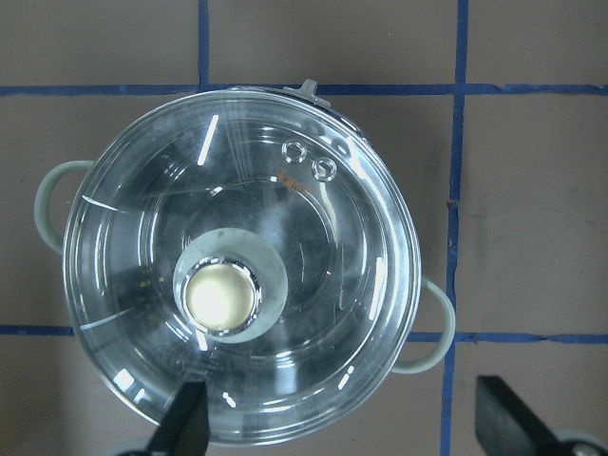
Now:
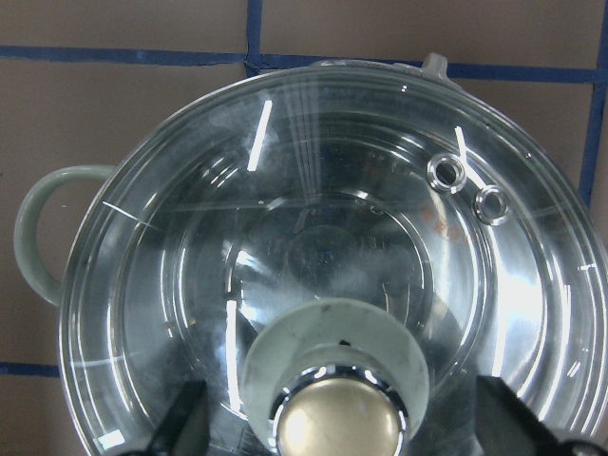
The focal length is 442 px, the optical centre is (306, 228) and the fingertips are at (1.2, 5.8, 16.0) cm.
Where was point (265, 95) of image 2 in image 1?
[189, 112]
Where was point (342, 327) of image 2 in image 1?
[230, 242]
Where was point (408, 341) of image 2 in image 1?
[273, 253]
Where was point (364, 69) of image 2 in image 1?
[248, 94]
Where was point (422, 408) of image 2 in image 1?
[284, 295]
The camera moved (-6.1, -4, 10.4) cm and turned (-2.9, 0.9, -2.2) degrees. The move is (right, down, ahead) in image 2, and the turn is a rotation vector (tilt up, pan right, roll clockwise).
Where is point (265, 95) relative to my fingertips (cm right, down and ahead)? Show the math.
Match in image 1: (189, 112)
Lens distortion: small
Without the rotation = (189, 112) rotated by (2.9, -0.9, 2.2) degrees = (185, 83)
Disparity in x = 185 − 265 = -80 px
Pixels from centre = 185 − 306 = -121 px
Depth = (focal length × move right − pixels from centre × move ahead) ÷ disparity = (442 × (-6.1) − (-121) × 10.4) ÷ (-80) = (-2696.2 − (-1258.4)) ÷ (-80) = -1437.8 ÷ (-80) = 18.0 cm
Right of the camera = (x − centre x) × depth ÷ focal length = (265 − 306) × 18.0 ÷ 442 = -1.7 cm
Down from the camera = (y − centre y) × depth ÷ focal length = (95 − 228) × 18.0 ÷ 442 = -5.4 cm
Offset = (right, down, depth) − fingertips = (-1.7, -5.4, 18.0) − (1.2, 5.8, 16.0) = (-2.9, -11.2, 2.0) cm
If I closed now, would that point be between the fingertips? no
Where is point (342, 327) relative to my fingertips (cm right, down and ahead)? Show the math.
Match in image 1: (230, 242)
Lens distortion: small
Without the rotation = (230, 242) rotated by (2.9, -0.9, 2.2) degrees = (223, 217)
Disparity in x = 223 − 342 = -119 px
Pixels from centre = 223 − 306 = -83 px
Depth = (focal length × move right − pixels from centre × move ahead) ÷ disparity = (442 × (-6.1) − (-83) × 10.4) ÷ (-119) = (-2696.2 − (-863.2)) ÷ (-119) = -1833 ÷ (-119) = 15.4 cm
Right of the camera = (x − centre x) × depth ÷ focal length = (342 − 306) × 15.4 ÷ 442 = 1.3 cm
Down from the camera = (y − centre y) × depth ÷ focal length = (327 − 228) × 15.4 ÷ 442 = 3.4 cm
Offset = (right, down, depth) − fingertips = (1.3, 3.4, 15.4) − (1.2, 5.8, 16.0) = (0.1, -2.4, -0.6) cm
If I closed now, would that point be between the fingertips? no
